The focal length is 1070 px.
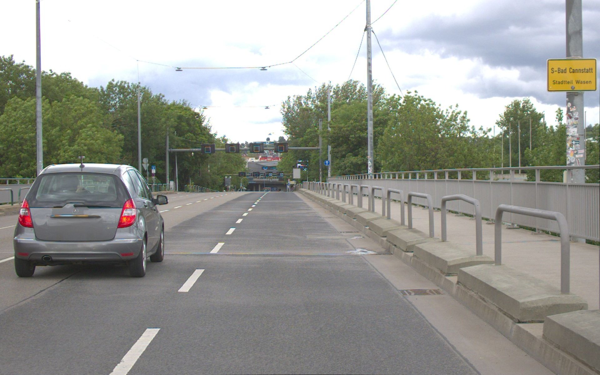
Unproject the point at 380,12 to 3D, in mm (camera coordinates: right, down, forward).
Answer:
(4932, -10194, 63999)

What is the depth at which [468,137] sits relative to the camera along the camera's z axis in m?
64.6

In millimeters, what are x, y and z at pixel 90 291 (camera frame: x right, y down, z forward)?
(-2479, 1282, 12796)

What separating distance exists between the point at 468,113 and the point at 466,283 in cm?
5344

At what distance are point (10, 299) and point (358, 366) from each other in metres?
5.22

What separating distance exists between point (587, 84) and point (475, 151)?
41.9m

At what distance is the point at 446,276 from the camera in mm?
13898

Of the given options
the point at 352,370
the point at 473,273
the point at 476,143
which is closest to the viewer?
the point at 352,370

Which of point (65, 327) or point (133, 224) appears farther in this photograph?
point (133, 224)

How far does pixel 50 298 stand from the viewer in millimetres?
12104

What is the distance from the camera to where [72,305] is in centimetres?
1149

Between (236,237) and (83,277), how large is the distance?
8.82m

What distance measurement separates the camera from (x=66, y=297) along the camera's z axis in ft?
39.9

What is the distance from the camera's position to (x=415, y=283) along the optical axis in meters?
14.1

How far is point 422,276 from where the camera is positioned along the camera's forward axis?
14.9m

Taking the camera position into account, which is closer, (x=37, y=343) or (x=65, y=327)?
(x=37, y=343)

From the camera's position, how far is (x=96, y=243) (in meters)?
13.5

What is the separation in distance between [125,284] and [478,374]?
267 inches

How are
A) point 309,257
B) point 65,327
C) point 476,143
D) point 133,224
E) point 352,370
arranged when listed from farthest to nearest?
point 476,143, point 309,257, point 133,224, point 65,327, point 352,370

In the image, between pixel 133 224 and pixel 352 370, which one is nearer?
pixel 352 370

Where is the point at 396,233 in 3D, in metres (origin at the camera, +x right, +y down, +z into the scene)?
(1.97, 0.98, 21.46)

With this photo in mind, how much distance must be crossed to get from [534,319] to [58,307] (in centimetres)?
502

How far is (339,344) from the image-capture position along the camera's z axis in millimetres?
9247
